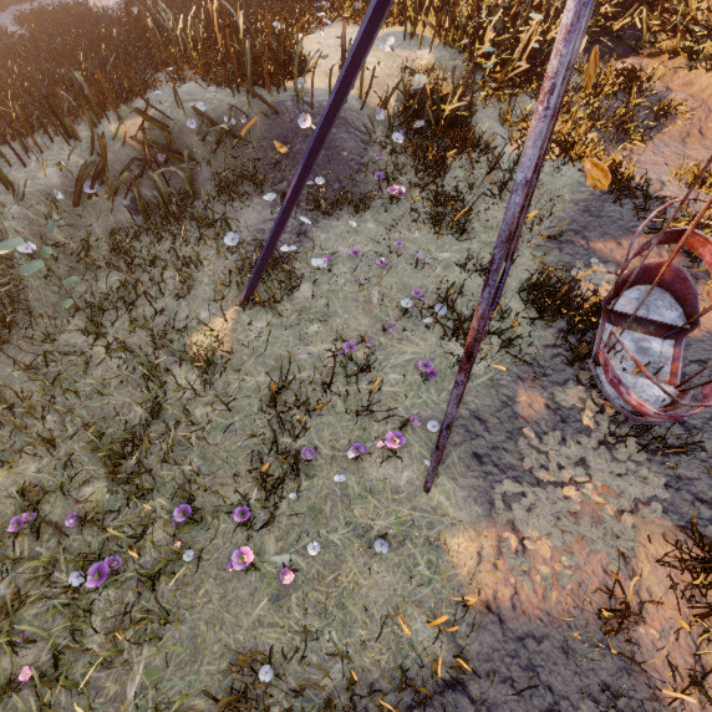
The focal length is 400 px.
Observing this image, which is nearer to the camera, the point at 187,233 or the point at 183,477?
the point at 183,477

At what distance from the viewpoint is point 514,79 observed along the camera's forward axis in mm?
8954

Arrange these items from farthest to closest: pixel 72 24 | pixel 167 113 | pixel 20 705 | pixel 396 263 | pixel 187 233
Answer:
pixel 72 24, pixel 167 113, pixel 187 233, pixel 396 263, pixel 20 705

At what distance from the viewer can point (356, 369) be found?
16.4 ft

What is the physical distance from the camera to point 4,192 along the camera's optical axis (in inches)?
251

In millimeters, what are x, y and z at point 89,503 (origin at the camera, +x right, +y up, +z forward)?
(-2892, -1593, 4244)

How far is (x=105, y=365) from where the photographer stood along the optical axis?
542 centimetres

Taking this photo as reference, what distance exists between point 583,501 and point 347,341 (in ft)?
10.6

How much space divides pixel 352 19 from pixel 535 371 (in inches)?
462

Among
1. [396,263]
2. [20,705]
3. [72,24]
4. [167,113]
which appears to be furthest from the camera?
[72,24]

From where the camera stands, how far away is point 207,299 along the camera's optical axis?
20.2 ft

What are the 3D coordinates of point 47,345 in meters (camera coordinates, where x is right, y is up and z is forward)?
(-4.51, 0.16, 5.72)

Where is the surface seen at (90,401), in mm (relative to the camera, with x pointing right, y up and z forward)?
(-3432, -583, 5060)

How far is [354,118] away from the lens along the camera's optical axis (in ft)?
25.9

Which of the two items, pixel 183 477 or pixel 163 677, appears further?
pixel 183 477

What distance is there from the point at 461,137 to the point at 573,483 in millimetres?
6644

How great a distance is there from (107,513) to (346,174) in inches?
267

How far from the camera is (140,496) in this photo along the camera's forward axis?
13.4 feet

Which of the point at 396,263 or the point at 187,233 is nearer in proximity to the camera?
the point at 396,263

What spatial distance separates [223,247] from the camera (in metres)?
6.55

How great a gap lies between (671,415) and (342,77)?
4.05m

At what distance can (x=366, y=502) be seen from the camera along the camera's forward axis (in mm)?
4141

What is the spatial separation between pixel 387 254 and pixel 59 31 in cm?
1417
